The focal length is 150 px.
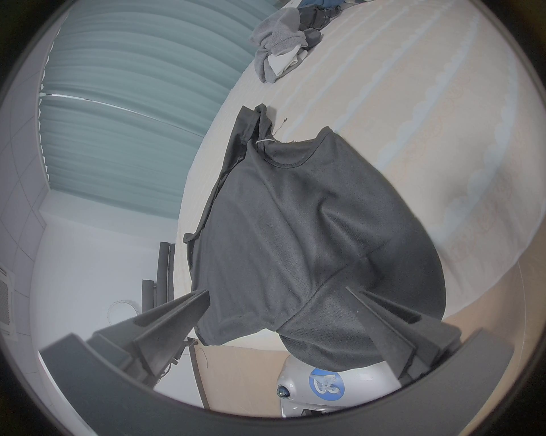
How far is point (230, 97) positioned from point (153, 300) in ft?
8.177

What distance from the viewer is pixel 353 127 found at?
0.133 m

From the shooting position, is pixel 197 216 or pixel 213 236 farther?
pixel 197 216

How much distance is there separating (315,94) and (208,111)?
154.0cm

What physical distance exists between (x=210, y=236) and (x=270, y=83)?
45.8 cm

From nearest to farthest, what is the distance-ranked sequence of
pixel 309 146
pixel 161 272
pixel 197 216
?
pixel 309 146 < pixel 197 216 < pixel 161 272

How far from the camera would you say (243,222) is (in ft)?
0.823

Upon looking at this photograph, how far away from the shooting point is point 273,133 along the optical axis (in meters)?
0.249

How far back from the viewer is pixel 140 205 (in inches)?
73.44

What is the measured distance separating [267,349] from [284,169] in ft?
0.853

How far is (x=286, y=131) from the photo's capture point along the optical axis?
22.0 cm

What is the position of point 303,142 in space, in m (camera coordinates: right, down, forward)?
(0.041, -0.102, 0.184)

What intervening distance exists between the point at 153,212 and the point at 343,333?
287.1 cm

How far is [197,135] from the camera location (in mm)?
1391

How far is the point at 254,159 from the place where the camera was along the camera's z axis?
0.742 feet

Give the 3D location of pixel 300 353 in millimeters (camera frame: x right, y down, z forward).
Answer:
(28, 136, 114)

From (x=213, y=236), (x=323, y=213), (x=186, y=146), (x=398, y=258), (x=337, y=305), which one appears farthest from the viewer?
(x=186, y=146)

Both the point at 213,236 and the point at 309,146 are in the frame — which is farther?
the point at 213,236

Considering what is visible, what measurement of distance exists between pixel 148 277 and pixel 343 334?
2808 mm

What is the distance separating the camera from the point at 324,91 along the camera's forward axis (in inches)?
6.74

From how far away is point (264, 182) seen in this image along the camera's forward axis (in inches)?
7.70

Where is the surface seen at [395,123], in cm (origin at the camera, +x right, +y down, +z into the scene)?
(11.6, -8.9, 9.8)

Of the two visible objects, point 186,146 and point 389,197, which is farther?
point 186,146
